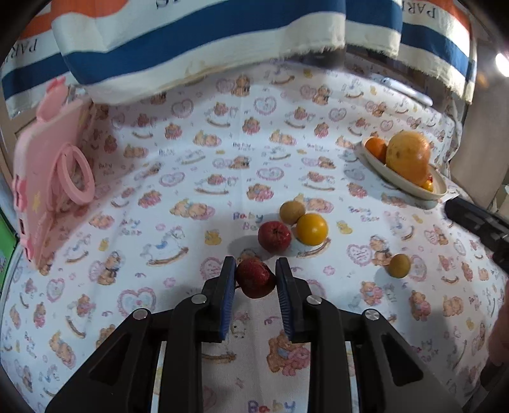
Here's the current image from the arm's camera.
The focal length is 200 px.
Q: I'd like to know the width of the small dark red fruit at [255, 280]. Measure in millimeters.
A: My estimate is 20 millimeters.
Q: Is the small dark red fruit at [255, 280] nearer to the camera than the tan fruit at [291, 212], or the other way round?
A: The small dark red fruit is closer to the camera.
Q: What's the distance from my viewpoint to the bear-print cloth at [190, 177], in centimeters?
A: Approximately 24.4 centimeters.
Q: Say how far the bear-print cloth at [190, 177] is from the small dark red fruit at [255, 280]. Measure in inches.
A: They're about 7.2 inches apart.
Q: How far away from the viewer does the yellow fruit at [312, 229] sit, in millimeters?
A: It's about 156 millimeters away.
